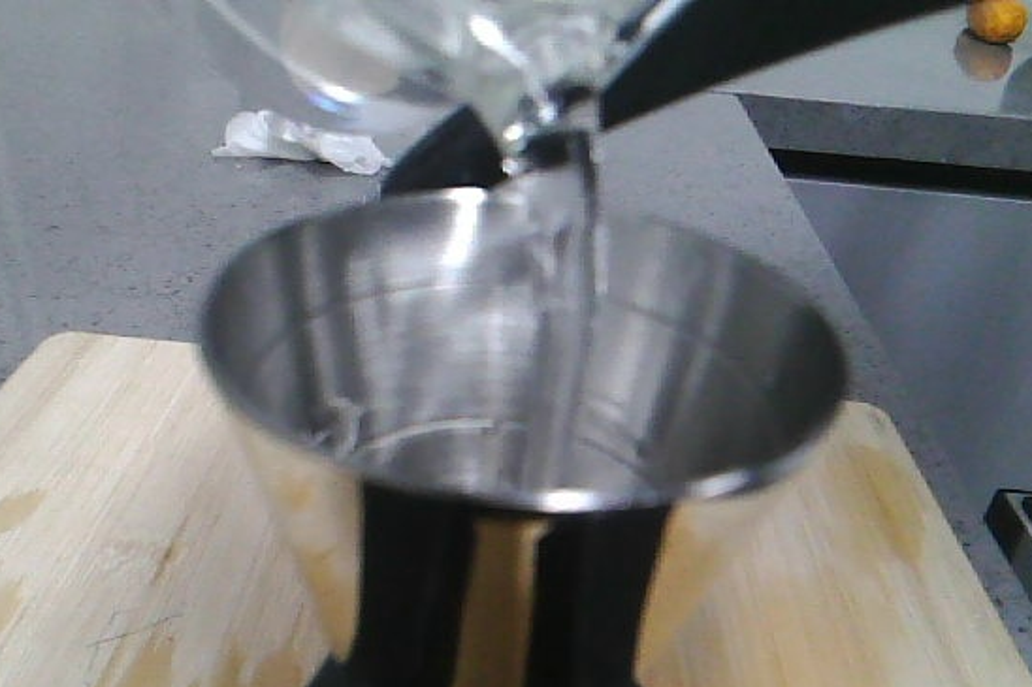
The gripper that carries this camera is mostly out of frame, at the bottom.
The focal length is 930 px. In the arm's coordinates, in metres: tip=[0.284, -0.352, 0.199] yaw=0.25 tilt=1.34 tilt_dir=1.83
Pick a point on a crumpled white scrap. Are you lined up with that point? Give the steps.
Crumpled white scrap: pixel (294, 138)
Where the gripper would land if lowered vertically: (470, 677)
Error right in the picture ≈ -0.091 m
Error up in the picture ≈ 0.411 m
Picture right, in the arm's axes = (cos(yaw), sin(yaw)) = (cos(0.25), sin(0.25)) = (0.969, 0.247)
Picture up, in the arm's axes = (-sin(yaw), cos(yaw)) = (-0.247, 0.969)
Move = error right · picture right + error up · picture up = -0.091 · (0.969, 0.247) + 0.411 · (-0.247, 0.969) = (-0.190, 0.376) m
New position = tip + move = (0.284, -0.352) + (-0.190, 0.376) = (0.094, 0.024) m
Distance to move = √((-0.190)² + 0.376²) = 0.421 m
Lined up (within 0.02 m)? 0.421 ≥ 0.02, so no
